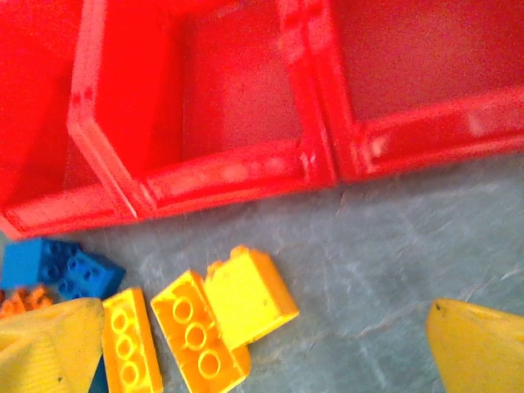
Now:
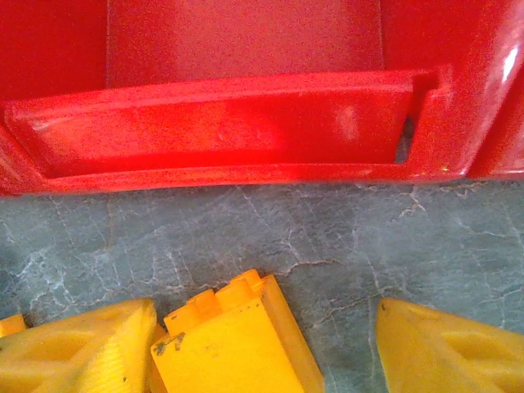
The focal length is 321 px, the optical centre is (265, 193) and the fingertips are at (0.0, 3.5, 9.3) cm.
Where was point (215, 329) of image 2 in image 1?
[227, 266]
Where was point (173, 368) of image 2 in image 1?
[211, 286]
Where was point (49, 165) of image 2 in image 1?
[158, 200]
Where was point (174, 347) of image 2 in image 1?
[210, 279]
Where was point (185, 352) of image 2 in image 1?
[214, 281]
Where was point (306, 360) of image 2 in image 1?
[281, 291]
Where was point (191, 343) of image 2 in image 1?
[217, 275]
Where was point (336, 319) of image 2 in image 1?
[306, 277]
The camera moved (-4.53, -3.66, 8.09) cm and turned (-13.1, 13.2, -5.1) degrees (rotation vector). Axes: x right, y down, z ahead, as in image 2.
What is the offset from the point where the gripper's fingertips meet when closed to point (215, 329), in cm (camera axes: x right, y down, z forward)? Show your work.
In image 1: (227, 266)
Lens distortion: small
Corrected for the turn = (227, 266) rotated by (13.1, -13.2, 5.1) degrees = (147, 186)
Parallax in y = 186 - 329 = -143 px
Pixels from centre = 186 - 193 = -7 px
Depth = (focal length * move down - pixels from centre * move ahead) / parallax = (321 * (-3.66) - (-7) * 8.09) / (-143) = (-1174.86 - (-56.63)) / (-143) = -1118.23 / (-143) = 7.8 cm
Right of the camera = (x - centre x) * depth / focal length = (215 - 265) * 7.8 / 321 = -1.2 cm
Down from the camera = (y - centre y) * depth / focal length = (329 - 193) * 7.8 / 321 = 3.3 cm
From the fingertips = (right, down, depth) - fingertips = (-1.2, 3.3, 7.8) - (0.0, 3.5, 9.3) = (-1.2, -0.2, -1.5) cm
Between the fingers? yes
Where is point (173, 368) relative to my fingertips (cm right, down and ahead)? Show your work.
In image 1: (211, 286)
Lens distortion: small
Corrected for the turn = (211, 286) rotated by (13.1, -13.2, 5.1) degrees = (129, 205)
Parallax in y = 205 - 368 = -163 px
Pixels from centre = 205 - 193 = 12 px
Depth = (focal length * move down - pixels from centre * move ahead) / parallax = (321 * (-3.66) - 12 * 8.09) / (-163) = (-1174.86 - 97.08) / (-163) = -1271.94 / (-163) = 7.8 cm
Right of the camera = (x - centre x) * depth / focal length = (173 - 265) * 7.8 / 321 = -2.2 cm
Down from the camera = (y - centre y) * depth / focal length = (368 - 193) * 7.8 / 321 = 4.3 cm
From the fingertips = (right, down, depth) - fingertips = (-2.2, 4.3, 7.8) - (0.0, 3.5, 9.3) = (-2.2, 0.8, -1.5) cm
Between the fingers? maybe
